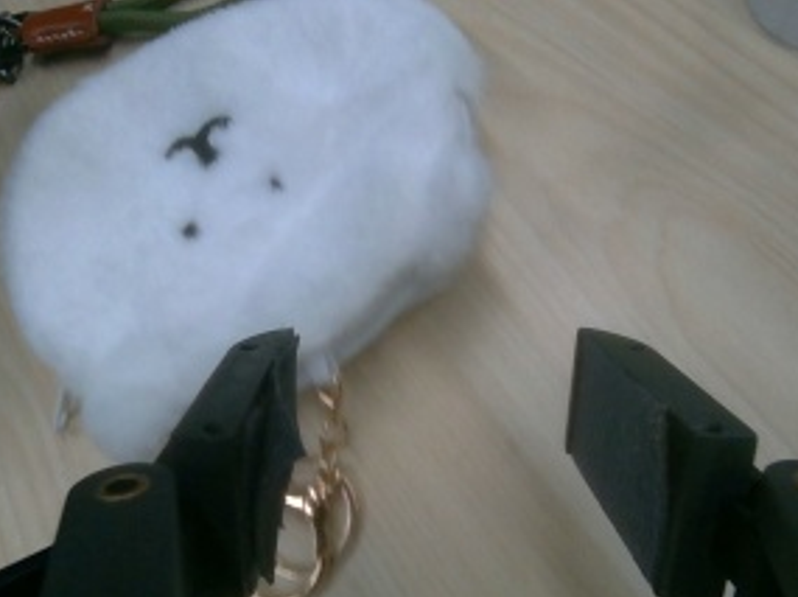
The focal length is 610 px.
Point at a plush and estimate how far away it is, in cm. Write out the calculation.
Location: (236, 208)
Edge pixels: (16, 310), (477, 100)
Size in the image = sqrt((477 - 16)^2 + (310 - 100)^2) = 507 px
True size ≈ 13.5 cm
Distance = focal length * true size / size in the image = 610 * 13.5 / 507 = 16.2 cm
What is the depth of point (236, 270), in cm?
15.6
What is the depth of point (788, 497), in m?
0.064
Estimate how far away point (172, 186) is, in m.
0.174
